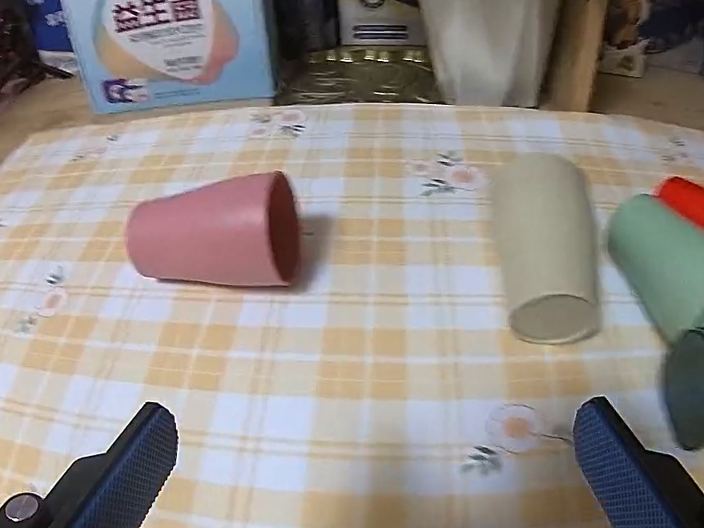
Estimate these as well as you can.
Question: Which side of the beige cup at [542, 215], right or left in the camera view, faces away from the pink cup at [226, 233]?
A) right B) left
Answer: A

Question: Told to pick the object farther left in the photo, which should the robot choose: the pink cup at [226, 233] or the teal cup at [689, 280]?
A) the pink cup B) the teal cup
Answer: A

Question: Splitting the image down the middle, would the right piece hold less or more of the beige cup at [542, 215] than the left piece?
A) less B) more
Answer: B

